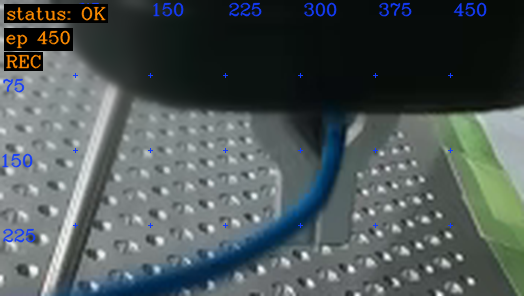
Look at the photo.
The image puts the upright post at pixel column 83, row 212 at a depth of 23.8 cm.
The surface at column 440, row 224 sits 43.3 cm from the camera.
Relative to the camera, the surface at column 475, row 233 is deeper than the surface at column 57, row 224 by 12.7 cm.
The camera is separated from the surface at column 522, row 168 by 57.0 cm.
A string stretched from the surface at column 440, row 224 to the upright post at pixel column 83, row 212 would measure 23.8 cm.
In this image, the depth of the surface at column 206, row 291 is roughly 30.8 cm.
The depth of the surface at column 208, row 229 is 35.1 cm.
